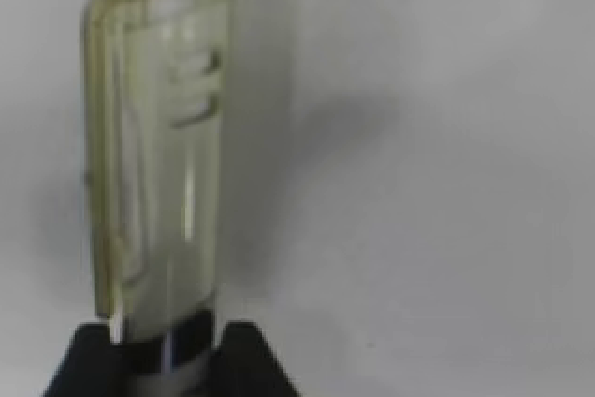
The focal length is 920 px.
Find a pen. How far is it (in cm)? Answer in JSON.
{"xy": [171, 193], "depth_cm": 9.7}
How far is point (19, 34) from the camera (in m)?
0.120
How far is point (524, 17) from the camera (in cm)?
10.6
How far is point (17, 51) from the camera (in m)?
0.121
